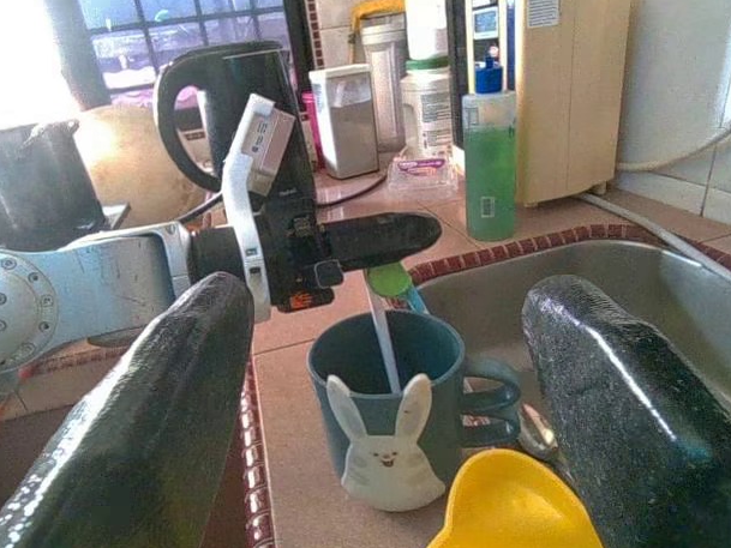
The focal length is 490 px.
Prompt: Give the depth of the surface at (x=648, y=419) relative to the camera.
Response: Approximately 62 mm.

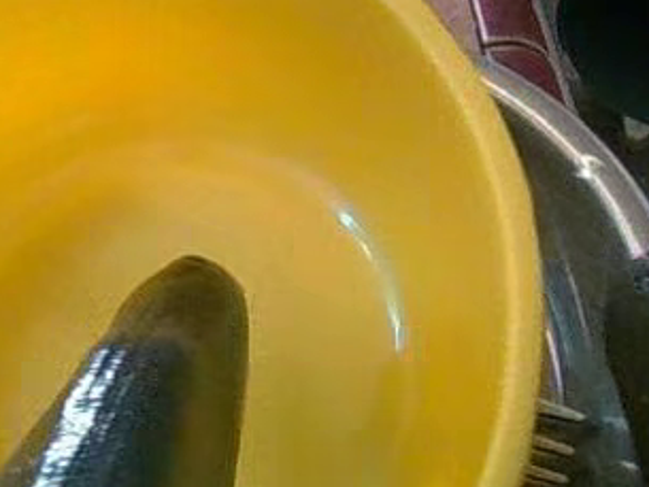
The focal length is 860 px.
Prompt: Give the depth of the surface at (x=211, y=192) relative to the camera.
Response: Approximately 145 mm.

